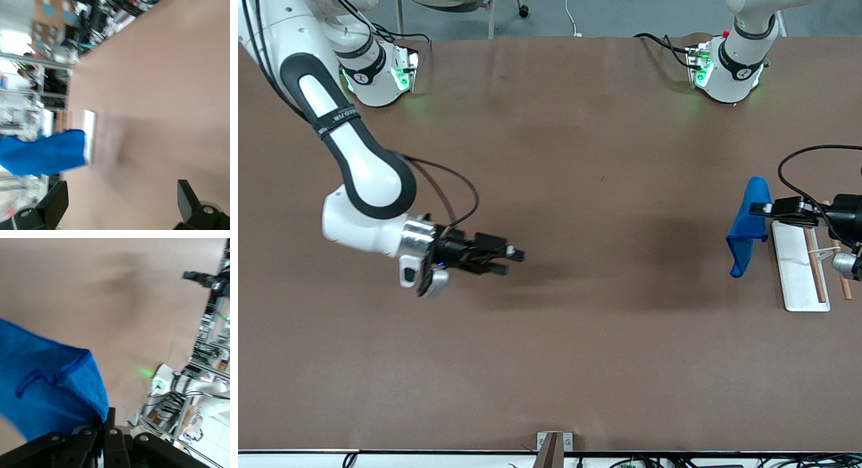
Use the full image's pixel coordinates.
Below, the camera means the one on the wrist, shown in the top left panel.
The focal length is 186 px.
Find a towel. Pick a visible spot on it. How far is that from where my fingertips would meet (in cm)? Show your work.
Where the fingertips would meet: pixel (122, 183), depth ≈ 16.4 cm
Towel: pixel (42, 153), depth ≈ 49.9 cm
Ahead = object depth − fingertip depth = 49.9 − 16.4 = 33.5 cm
Right of the fingertips ≈ -23.8 cm
Down from the fingertips ≈ 4.3 cm
Total distance = √(ahead² + right² + down²) = √(33.5² + (-23.8)² + 4.3²) = 41.3 cm
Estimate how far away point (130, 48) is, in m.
0.595
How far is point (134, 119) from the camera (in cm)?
54.1
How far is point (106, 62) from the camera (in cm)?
76.4
